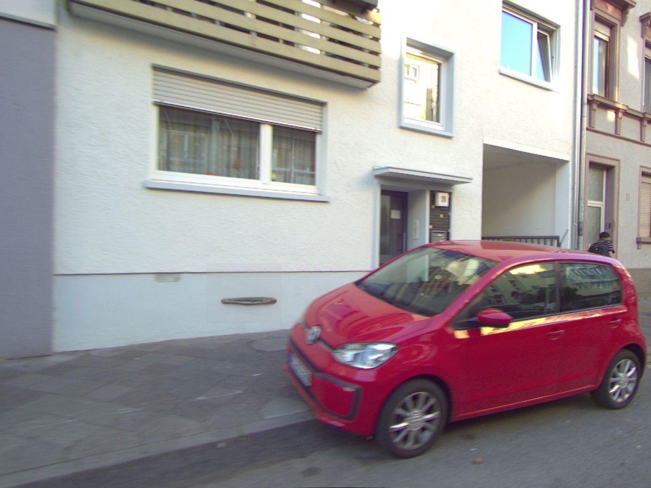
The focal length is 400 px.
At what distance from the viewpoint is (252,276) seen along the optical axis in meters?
5.90

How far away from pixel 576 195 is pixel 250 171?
7733mm

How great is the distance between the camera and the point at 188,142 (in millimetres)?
5799

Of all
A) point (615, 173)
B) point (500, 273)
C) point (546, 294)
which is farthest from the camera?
point (615, 173)

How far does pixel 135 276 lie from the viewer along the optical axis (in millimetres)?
5075

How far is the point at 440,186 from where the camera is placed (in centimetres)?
739

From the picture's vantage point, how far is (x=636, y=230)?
11.1 metres

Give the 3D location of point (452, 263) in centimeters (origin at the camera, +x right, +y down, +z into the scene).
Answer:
(145, 21, 449)

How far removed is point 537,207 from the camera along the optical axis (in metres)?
9.90

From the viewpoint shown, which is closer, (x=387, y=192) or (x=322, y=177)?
(x=322, y=177)

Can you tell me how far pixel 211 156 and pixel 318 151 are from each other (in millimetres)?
1607

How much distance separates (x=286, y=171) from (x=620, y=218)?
31.0 ft

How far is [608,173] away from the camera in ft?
33.3

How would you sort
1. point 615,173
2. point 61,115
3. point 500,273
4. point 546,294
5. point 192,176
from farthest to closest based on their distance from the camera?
point 615,173 > point 192,176 > point 61,115 > point 546,294 > point 500,273

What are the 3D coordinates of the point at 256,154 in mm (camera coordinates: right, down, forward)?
(-1003, -1247, 5887)

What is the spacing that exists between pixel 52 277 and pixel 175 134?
232cm

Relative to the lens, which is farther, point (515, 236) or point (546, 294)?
point (515, 236)

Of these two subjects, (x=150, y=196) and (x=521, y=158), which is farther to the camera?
(x=521, y=158)

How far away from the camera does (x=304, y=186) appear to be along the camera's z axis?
6.58 metres

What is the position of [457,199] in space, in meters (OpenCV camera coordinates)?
(2.50, -0.82, 7.52)

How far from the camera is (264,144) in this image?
19.5 feet

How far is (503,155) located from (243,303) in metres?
6.76

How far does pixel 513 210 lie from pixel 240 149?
7.68 m
